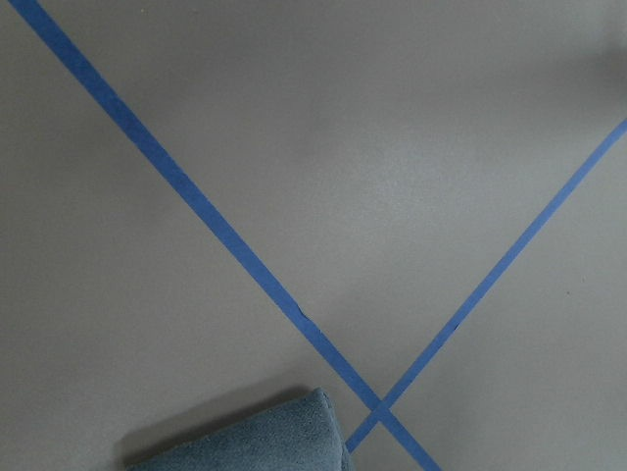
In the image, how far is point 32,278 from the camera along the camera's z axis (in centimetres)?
22.4

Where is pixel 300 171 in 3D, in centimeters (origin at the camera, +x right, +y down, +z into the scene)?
(-0.8, -4.0, 27.6)

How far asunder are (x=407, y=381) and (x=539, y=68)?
25.6 cm

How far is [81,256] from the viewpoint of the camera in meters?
0.232

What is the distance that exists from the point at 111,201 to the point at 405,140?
185 millimetres

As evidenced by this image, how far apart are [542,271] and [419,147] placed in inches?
6.21

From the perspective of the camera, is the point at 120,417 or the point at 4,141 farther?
the point at 120,417

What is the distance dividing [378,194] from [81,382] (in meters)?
0.204

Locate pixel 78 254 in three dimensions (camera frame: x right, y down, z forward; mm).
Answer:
(-119, 9, 231)

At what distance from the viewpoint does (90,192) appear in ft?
0.756

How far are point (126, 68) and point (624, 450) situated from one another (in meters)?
0.547

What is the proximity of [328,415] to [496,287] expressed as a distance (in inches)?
6.54

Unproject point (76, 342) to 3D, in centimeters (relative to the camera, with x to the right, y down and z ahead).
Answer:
(-12.2, 5.4, 23.5)

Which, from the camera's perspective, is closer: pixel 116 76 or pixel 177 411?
pixel 116 76

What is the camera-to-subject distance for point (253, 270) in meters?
0.270

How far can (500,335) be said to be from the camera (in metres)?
0.360

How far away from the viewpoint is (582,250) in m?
0.389

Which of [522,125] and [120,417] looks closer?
[120,417]

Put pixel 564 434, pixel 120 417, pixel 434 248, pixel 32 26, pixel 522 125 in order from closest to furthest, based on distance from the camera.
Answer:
1. pixel 32 26
2. pixel 120 417
3. pixel 434 248
4. pixel 522 125
5. pixel 564 434

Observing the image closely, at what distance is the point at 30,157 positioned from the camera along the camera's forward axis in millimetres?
218

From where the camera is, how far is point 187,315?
10.11 inches

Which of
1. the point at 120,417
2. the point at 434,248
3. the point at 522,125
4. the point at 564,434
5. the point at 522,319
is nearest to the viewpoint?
the point at 120,417

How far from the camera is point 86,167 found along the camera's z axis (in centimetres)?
22.8
